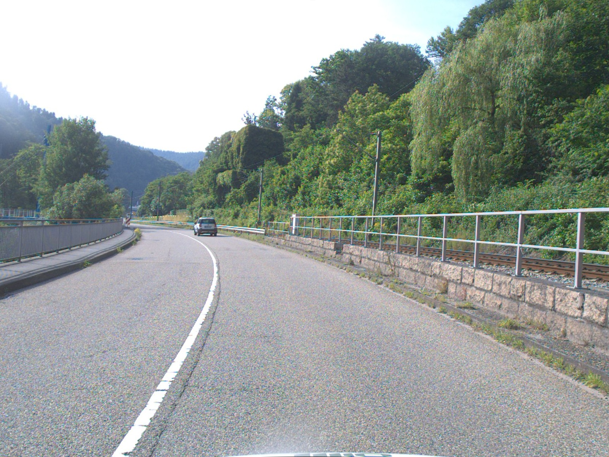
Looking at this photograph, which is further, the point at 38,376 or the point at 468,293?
the point at 468,293

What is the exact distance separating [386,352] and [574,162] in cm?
2463

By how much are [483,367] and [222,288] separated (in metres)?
8.69

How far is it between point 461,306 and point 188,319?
4680 mm

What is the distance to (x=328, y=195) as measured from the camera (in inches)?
2510

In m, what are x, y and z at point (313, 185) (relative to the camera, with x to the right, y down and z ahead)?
(1.04, -4.60, 69.47)

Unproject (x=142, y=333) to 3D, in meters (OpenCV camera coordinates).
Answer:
(-2.28, 1.41, 8.68)

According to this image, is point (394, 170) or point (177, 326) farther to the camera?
point (394, 170)

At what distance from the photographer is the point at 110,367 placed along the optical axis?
6594 mm

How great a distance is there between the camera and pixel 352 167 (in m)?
60.8

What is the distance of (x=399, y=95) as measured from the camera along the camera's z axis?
5523 centimetres

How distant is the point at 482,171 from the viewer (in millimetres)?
34347

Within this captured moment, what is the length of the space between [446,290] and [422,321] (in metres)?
3.43

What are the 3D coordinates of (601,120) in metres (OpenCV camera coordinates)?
(12.38, -4.29, 25.46)

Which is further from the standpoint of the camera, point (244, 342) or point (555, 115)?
point (555, 115)

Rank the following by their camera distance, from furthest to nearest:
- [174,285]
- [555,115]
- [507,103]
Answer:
[507,103] > [555,115] > [174,285]

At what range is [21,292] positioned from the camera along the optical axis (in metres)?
13.3

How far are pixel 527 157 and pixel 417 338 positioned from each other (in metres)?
33.4

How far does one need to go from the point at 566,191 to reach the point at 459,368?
24.0 meters

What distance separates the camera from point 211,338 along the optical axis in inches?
323

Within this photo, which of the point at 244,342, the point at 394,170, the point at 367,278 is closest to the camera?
the point at 244,342

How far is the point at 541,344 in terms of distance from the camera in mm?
7511

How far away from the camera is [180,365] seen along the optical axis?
6.60 meters
